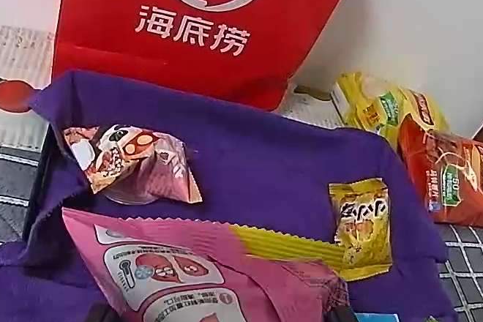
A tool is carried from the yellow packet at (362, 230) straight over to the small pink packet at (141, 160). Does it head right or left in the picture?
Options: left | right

left

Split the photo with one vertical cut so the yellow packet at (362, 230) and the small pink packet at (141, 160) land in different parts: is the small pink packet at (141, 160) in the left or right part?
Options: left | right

left

